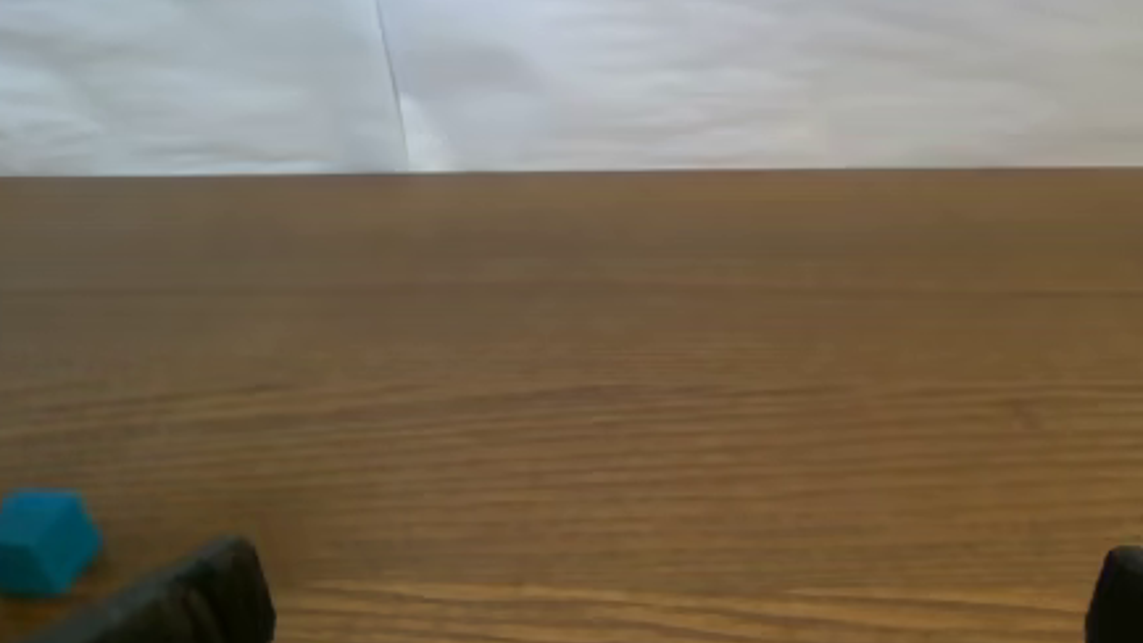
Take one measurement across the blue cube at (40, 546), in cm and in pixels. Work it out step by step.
True span ≈ 3.8 cm
Edges: (0, 505), (72, 578)
Span in the image = √((72 − 0)² + (578 − 505)²) = 103 px
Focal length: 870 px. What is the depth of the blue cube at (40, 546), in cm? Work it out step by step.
Distance from the camera = focal length × true span / span in the image = 870 × 3.8 / 103 = 32.1 cm
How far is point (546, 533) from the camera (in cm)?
33.8
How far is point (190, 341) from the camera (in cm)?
46.1
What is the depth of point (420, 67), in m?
0.606
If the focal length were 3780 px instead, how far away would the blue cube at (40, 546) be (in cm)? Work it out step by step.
Distance from the camera = focal length × true span / span in the image = 3780 × 3.8 / 103 = 139.5 cm
